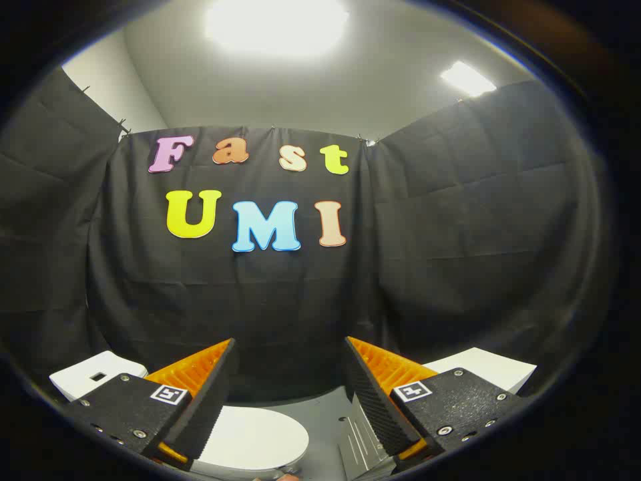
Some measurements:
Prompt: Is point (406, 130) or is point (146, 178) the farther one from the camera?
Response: point (406, 130)

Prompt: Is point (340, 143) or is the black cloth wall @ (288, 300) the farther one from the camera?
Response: point (340, 143)

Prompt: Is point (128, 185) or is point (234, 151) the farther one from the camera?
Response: point (234, 151)

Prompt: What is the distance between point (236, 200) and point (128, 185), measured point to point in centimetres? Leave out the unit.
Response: 73.6

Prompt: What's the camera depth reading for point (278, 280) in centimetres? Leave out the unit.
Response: 107.2

